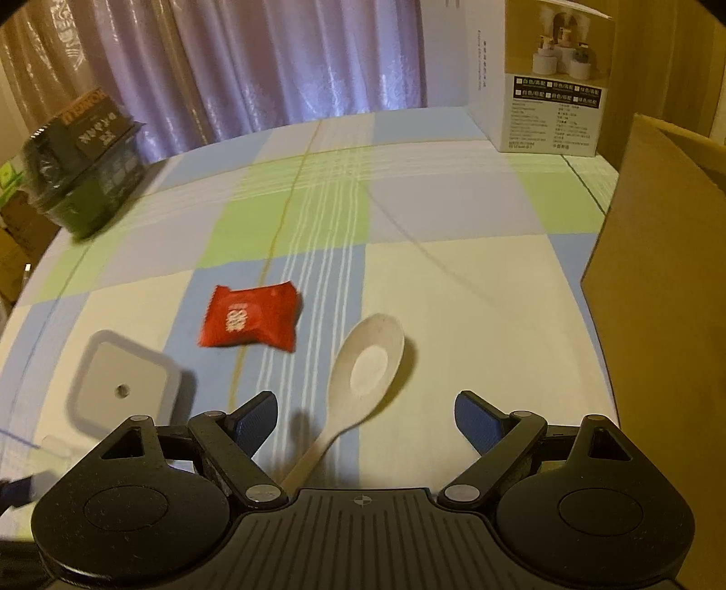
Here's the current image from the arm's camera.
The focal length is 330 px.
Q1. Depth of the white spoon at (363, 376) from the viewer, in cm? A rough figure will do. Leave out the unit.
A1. 18

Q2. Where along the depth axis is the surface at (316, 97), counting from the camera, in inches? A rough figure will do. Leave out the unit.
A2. 44

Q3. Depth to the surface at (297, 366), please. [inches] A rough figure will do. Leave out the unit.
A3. 8

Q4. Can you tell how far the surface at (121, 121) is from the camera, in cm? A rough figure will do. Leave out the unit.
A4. 34

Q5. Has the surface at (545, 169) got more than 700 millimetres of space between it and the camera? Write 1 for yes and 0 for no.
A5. 0

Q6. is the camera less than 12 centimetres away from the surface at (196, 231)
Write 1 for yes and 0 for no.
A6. 0

